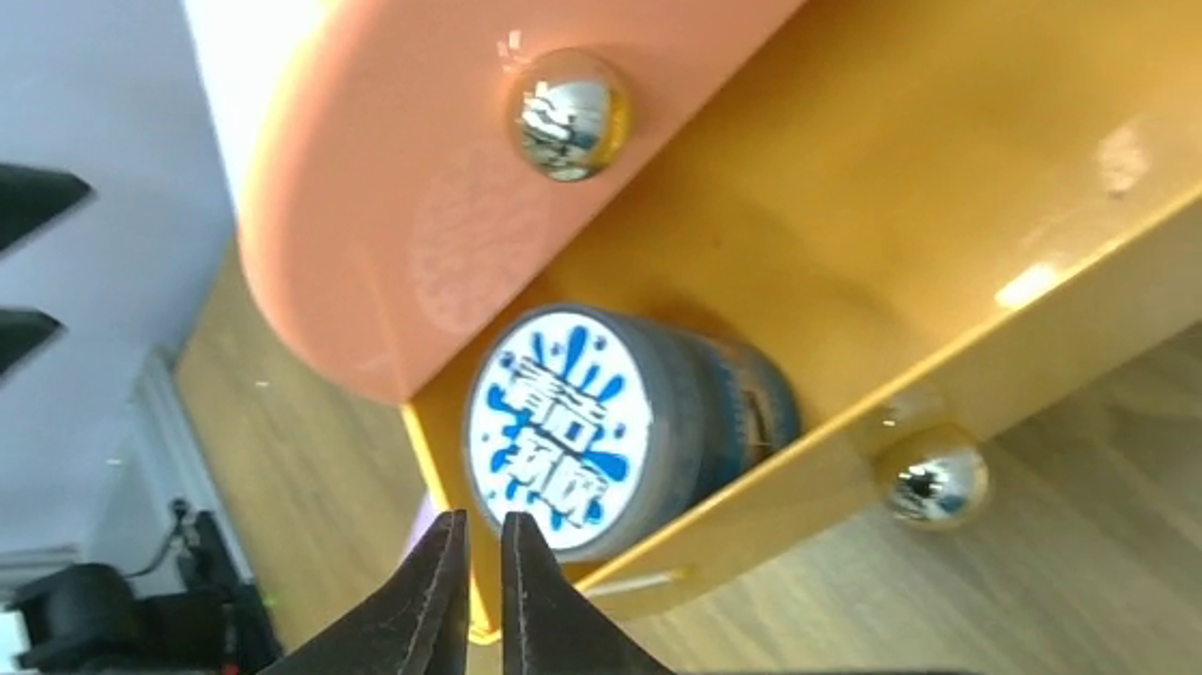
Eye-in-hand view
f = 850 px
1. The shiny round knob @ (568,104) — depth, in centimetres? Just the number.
15.4
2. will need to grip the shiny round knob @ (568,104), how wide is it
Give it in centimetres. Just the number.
2.2
